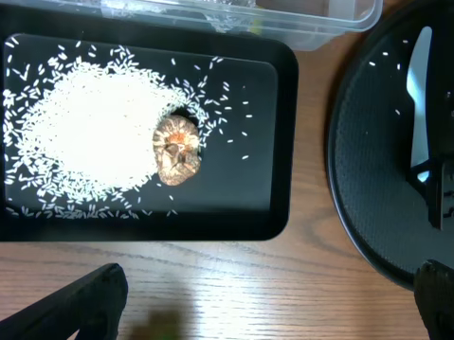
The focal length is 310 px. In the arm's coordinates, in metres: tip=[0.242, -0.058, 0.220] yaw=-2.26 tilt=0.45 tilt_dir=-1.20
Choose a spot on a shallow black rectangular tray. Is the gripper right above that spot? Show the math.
Shallow black rectangular tray: pixel (232, 201)
Going straight down, the gripper lands at: (219, 186)
Gap right in the image: about 0.013 m
Gap up in the image: about -0.015 m
Image right, in the arm's axes = (cos(yaw), sin(yaw)) = (cos(-2.26), sin(-2.26)) = (-0.636, -0.772)
Image up, in the arm's axes = (-sin(yaw), cos(yaw)) = (0.772, -0.636)
Move = gap right * image right + gap up * image up = 0.013 * (-0.636, -0.772) + (-0.015) * (0.772, -0.636) = (-0.020, 0.000) m
Target = tip + move = (0.242, -0.058) + (-0.020, 0.000) = (0.222, -0.058) m
Length of the move = sqrt((-0.020)^2 + 0.000^2) = 0.02000 m
Lined up (within 0.02 m)? 0.02000 >= 0.02, so no
